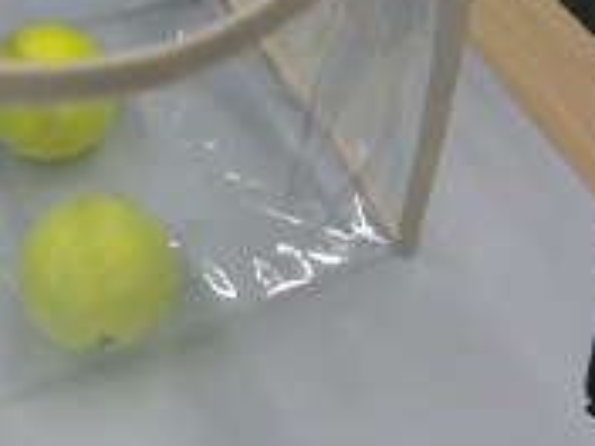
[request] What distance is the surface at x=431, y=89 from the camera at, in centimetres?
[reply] Roughly 29.2 cm.
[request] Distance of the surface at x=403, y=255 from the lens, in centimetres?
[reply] Roughly 37.2 cm.
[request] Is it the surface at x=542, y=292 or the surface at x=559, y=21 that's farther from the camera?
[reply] The surface at x=559, y=21.
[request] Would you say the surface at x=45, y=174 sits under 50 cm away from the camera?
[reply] Yes.
